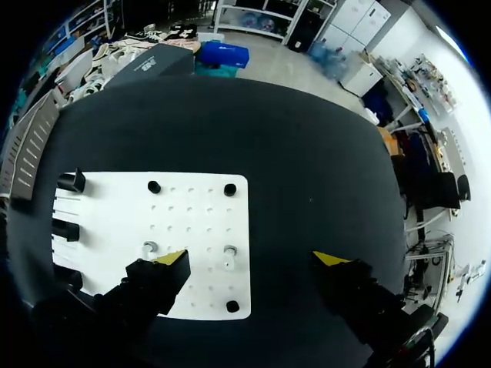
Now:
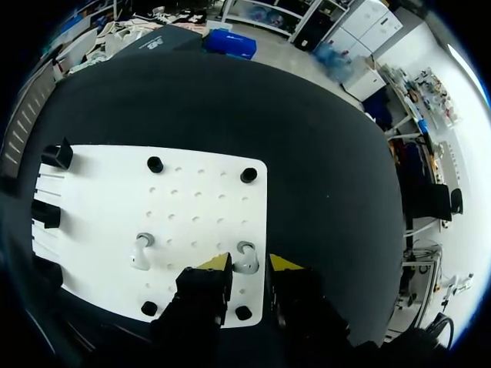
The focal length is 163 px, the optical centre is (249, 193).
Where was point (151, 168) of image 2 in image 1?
[151, 189]
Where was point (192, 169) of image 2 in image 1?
[184, 188]
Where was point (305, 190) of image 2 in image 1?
[286, 197]
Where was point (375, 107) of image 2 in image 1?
[375, 101]
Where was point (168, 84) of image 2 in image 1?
[160, 112]
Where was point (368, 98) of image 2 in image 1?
[366, 93]
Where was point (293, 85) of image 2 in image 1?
[276, 97]
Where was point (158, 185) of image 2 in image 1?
[158, 203]
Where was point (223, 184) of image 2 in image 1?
[210, 199]
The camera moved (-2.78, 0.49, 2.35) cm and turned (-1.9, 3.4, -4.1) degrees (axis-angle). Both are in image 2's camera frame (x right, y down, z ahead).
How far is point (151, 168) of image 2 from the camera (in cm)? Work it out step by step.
In image 1: (151, 189)
Lens distortion: too large to triangulate
Depth ≈ 11.0 cm
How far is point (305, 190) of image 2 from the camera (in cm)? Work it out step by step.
In image 1: (286, 197)
Lens distortion: small
With the camera's turn undone = (286, 197) rotated by (1.9, -3.4, 4.1) degrees = (276, 194)
Shift in x = 276 - 305 = -29 px
Pixels from centre = 276 - 249 = 27 px
Depth = (focal length × move right - pixels from centre × move ahead) / shift = (163 × (-2.78) - 27 × 2.35) / (-29) = (-453.14 - 63.45) / (-29) = -516.59 / (-29) = 17.8 cm
